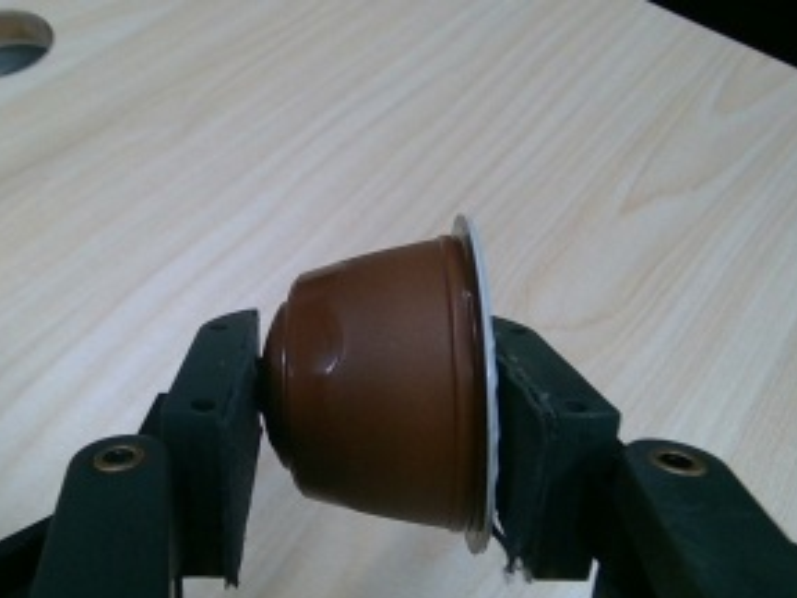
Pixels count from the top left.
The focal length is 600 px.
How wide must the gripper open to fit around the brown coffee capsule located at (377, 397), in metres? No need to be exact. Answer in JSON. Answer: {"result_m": 0.03}
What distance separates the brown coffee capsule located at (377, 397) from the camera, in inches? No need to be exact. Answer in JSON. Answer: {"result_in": 3}
